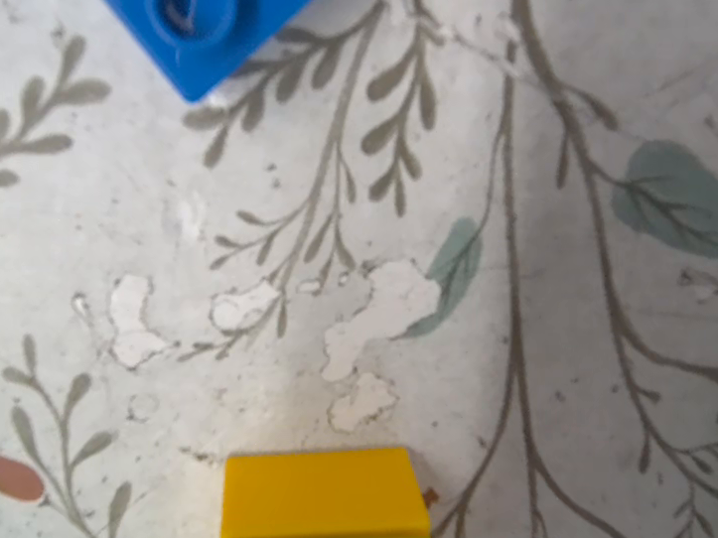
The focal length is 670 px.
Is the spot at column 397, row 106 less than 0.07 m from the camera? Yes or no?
No.

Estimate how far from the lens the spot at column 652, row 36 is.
Approx. 0.103 m.

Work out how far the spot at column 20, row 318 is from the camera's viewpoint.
Approx. 0.102 m.

